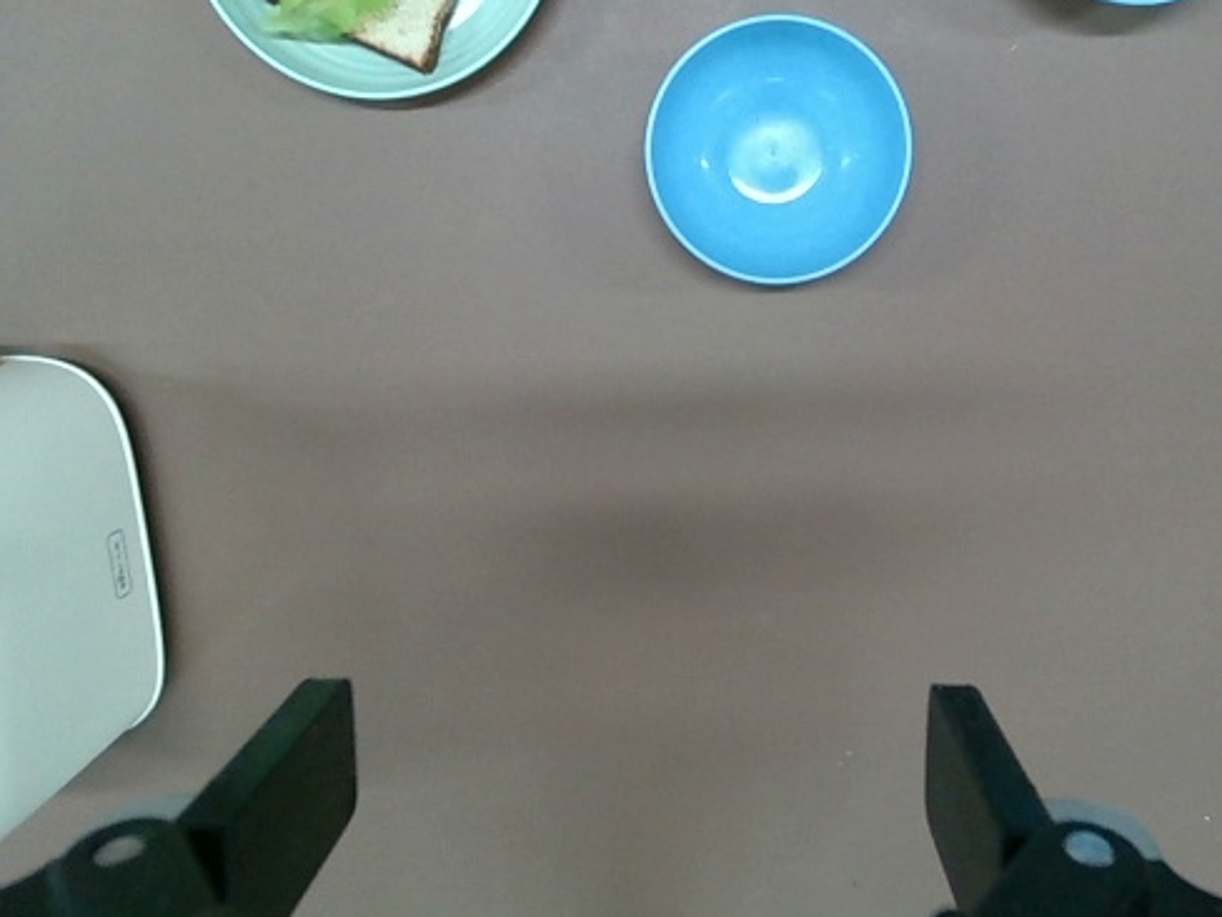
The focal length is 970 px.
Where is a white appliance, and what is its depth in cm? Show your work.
Location: (28, 597)
Endpoints: (30, 357), (30, 815)
Apparent size = 815 − 357 = 458 px
Physical size ≈ 23.7 cm
Depth = focal length × physical size ÷ apparent size = 970 × 23.7 ÷ 458 = 50.2 cm
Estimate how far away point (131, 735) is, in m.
0.600
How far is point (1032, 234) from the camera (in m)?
0.548
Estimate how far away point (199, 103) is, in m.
0.539
